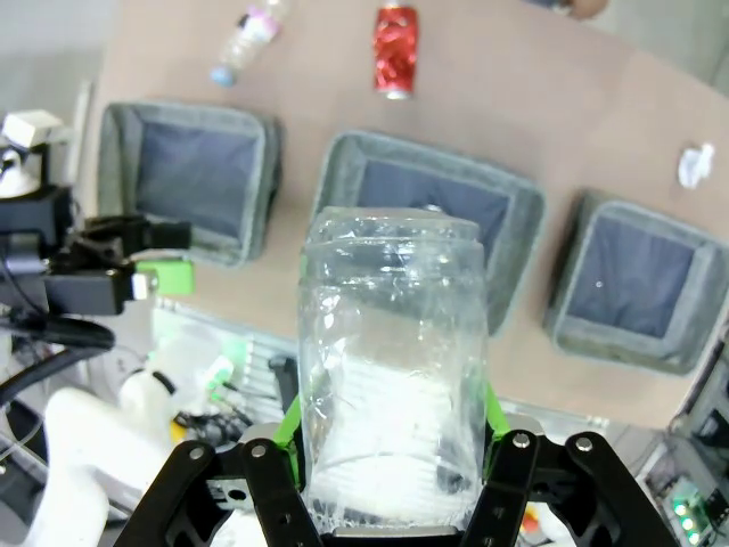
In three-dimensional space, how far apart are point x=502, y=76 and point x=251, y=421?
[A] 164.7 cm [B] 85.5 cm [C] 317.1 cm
B
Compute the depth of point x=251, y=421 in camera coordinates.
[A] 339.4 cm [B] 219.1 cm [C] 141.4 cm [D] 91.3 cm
D
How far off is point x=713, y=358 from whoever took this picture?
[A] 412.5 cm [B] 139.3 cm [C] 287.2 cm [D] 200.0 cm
B
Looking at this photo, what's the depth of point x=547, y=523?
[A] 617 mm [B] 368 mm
A
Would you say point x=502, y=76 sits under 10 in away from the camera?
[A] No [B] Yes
A
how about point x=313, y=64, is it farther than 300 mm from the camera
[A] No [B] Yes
B
